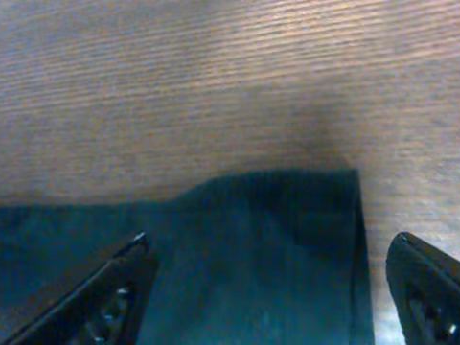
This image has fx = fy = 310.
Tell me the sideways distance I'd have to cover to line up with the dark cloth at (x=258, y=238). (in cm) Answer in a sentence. It's 0.4 centimetres to the left.
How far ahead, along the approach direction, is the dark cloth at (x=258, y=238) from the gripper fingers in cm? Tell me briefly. About 3.0 centimetres along the axis.
